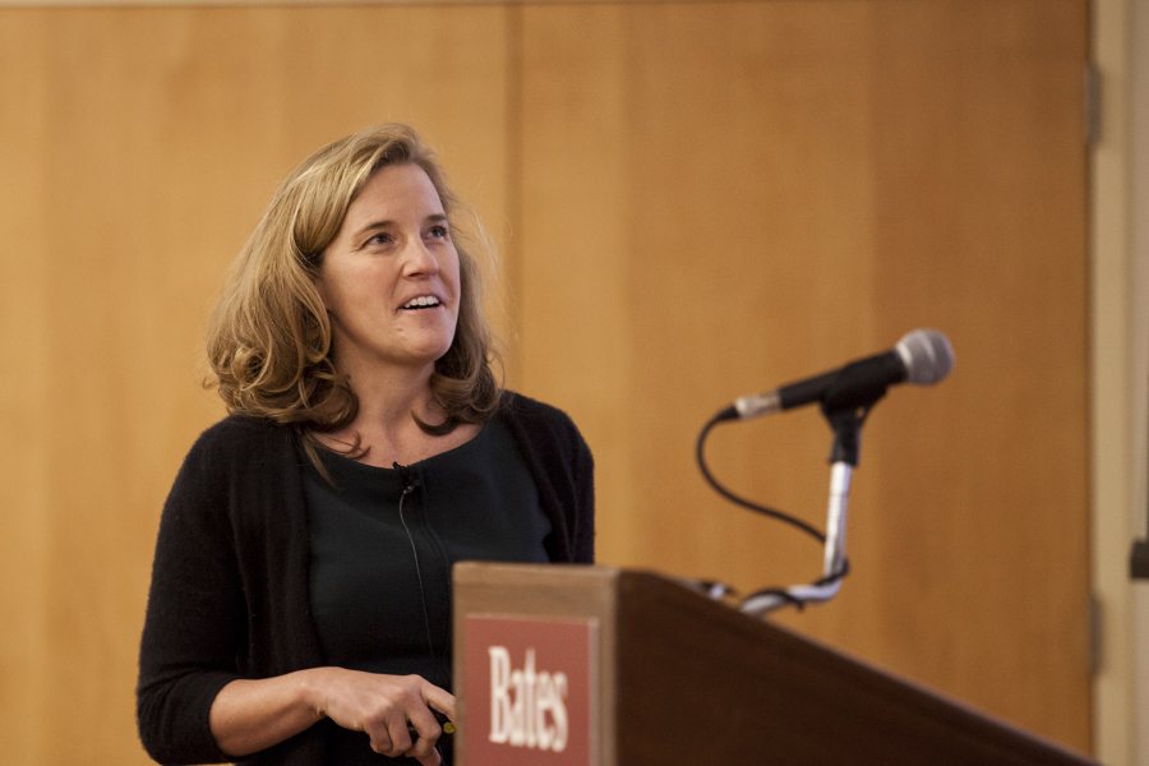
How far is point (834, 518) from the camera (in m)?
5.228
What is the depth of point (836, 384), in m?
5.240
